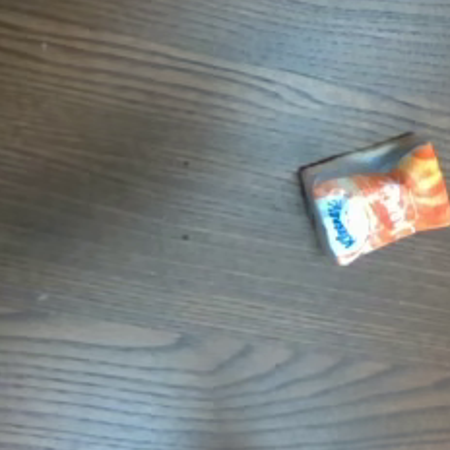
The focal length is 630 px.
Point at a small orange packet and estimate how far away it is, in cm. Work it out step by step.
Location: (377, 189)
Edge pixels: (315, 219), (443, 176)
Span in the image = sqrt((443 - 315)^2 + (219 - 176)^2) = 135 px
Physical span ≈ 7.5 cm
Distance = focal length * physical span / span in the image = 630 * 7.5 / 135 = 35.0 cm
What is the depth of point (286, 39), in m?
0.357
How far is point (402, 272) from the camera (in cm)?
38.4
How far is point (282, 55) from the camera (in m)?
0.357
